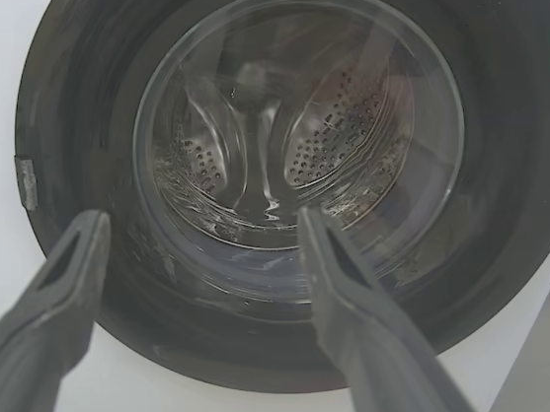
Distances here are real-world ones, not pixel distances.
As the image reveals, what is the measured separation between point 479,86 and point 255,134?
8.03 inches

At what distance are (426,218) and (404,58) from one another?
0.161 metres

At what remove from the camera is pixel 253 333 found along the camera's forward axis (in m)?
0.514

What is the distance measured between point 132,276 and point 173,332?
7.5 centimetres

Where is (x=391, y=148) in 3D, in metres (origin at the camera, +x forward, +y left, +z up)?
(0.515, -0.117, 0.059)

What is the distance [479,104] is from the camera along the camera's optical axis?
43.8 centimetres

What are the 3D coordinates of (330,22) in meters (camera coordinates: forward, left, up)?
(0.433, -0.048, 0.162)

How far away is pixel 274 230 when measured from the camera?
21.53 inches

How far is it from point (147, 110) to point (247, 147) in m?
0.111

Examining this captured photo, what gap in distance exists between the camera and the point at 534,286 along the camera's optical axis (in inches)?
21.87

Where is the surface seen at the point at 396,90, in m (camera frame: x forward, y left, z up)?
(0.480, -0.114, 0.111)

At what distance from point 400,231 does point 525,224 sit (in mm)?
115

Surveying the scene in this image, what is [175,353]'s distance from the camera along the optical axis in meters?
0.502

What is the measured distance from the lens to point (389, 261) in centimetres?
52.9

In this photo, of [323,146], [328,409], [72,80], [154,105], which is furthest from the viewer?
[328,409]

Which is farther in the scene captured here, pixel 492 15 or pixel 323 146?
pixel 323 146

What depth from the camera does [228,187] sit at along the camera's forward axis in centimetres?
51.7

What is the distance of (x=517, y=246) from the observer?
0.482 meters

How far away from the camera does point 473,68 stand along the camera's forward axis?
42.3 centimetres

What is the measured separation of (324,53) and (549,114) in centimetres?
19.5

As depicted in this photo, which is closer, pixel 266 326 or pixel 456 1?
pixel 456 1

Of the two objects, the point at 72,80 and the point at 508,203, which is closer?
the point at 72,80

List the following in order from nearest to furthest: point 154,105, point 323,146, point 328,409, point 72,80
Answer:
point 72,80 < point 154,105 < point 323,146 < point 328,409
